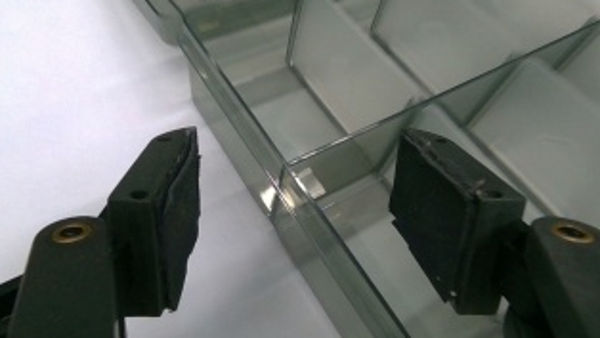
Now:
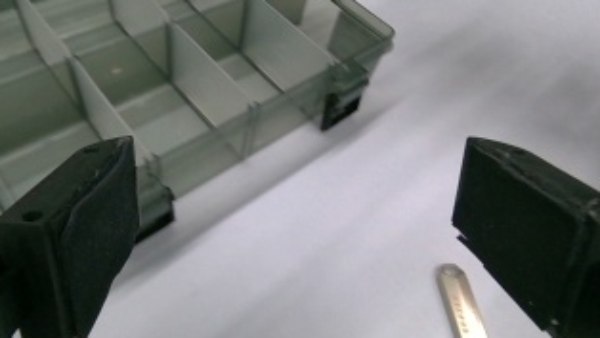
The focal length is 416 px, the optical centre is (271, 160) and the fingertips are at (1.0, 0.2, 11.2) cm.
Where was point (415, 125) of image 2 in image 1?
out of view
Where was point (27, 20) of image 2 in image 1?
[305, 25]
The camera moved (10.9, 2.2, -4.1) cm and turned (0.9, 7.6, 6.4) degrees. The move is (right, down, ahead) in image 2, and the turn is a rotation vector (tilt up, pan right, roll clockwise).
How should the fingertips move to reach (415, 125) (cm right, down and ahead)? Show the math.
Same point in image 1: out of view, so can't triangulate
Depth ≈ 24.2 cm
Right of the camera = (x − centre x) × depth / focal length = (415 − 271) × 24.2 / 416 = 8.4 cm
Down from the camera = (y − centre y) × depth / focal length = (125 − 160) × 24.2 / 416 = -2.0 cm
Offset = (right, down, depth) − fingertips = (8.4, -2.0, 24.2) − (1.0, 0.2, 11.2) = (7.4, -2.2, 13.0) cm
Is that point where the fingertips would close? no
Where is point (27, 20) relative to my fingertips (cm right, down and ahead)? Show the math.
Same point in image 1: (305, 25)
Lens distortion: small
Without the rotation = (305, 25) rotated by (-0.9, -7.6, -6.4) degrees = (235, 32)
Disparity in x = 235 − 27 = 208 px
Pixels from centre = 235 − 271 = -36 px
Depth = (focal length × move right − pixels from centre × move ahead) / disparity = (416 × 10.9 − (-36) × (-4.1)) / 208 = (4534.4 − 147.6) / 208 = 4386.8 / 208 = 21.1 cm
Right of the camera ≈ -12.5 cm
Down from the camera ≈ -7.2 cm
Offset = (right, down, depth) − fingertips = (-12.5, -7.2, 21.1) − (1.0, 0.2, 11.2) = (-13.5, -7.4, 9.9) cm
Is that point where the fingertips would close? no
